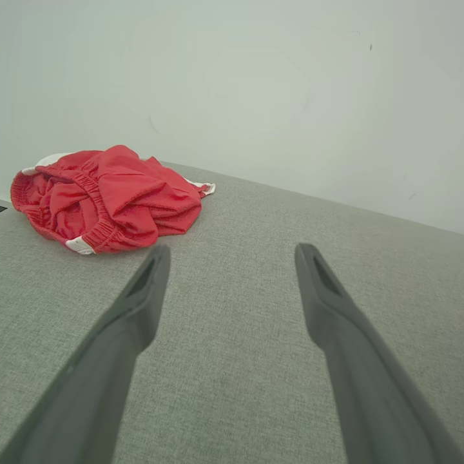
Input: What does the garment at <103, 200> measure lengthwise?
Output: Roughly 22.9cm
